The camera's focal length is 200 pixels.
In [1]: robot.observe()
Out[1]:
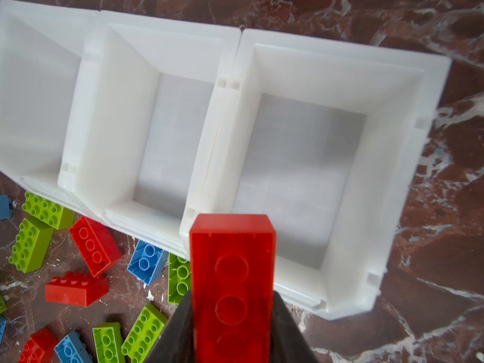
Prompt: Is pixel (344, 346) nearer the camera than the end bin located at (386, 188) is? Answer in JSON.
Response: {"value": false}

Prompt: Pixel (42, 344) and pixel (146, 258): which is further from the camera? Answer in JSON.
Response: {"value": "pixel (42, 344)"}

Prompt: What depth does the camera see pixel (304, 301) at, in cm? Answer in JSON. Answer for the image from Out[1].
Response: {"value_cm": 17.0}

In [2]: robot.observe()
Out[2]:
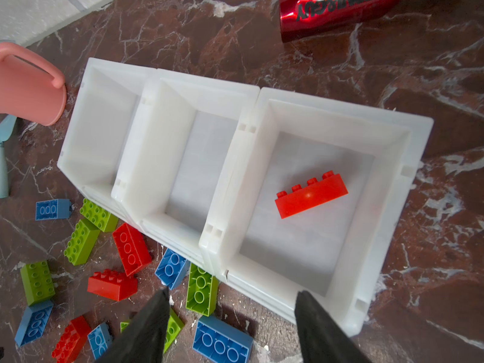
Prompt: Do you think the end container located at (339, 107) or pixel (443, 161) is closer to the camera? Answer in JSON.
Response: {"value": "end container located at (339, 107)"}

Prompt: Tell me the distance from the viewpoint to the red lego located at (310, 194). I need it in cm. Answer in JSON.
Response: {"value_cm": 19.8}

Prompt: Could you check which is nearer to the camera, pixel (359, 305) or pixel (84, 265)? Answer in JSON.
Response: {"value": "pixel (359, 305)"}

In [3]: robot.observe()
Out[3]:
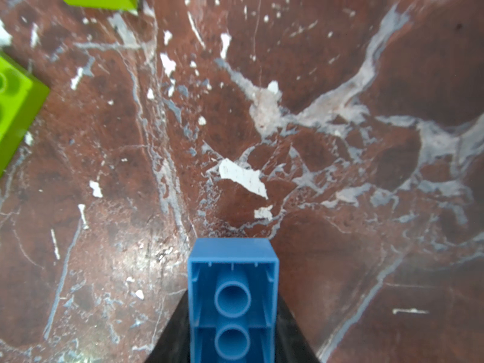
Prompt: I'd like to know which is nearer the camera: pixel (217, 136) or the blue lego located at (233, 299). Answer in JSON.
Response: {"value": "blue lego located at (233, 299)"}

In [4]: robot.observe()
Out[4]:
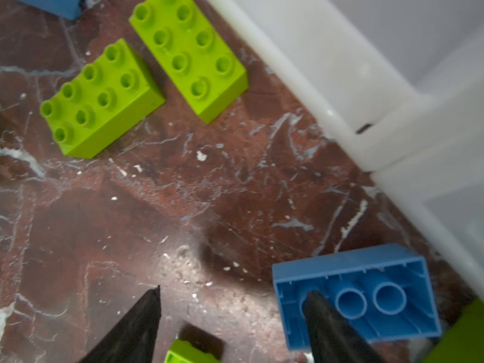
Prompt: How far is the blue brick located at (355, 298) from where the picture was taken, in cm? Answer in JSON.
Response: {"value_cm": 9.9}

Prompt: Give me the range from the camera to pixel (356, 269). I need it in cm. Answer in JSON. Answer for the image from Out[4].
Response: {"value_cm": 9.4}

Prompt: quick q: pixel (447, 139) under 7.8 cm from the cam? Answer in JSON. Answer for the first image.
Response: {"value": false}

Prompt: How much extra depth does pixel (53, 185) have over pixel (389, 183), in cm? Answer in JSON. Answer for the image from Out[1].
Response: {"value_cm": 9.3}

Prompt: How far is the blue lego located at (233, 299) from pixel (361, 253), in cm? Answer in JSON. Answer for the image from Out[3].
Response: {"value_cm": 6.9}

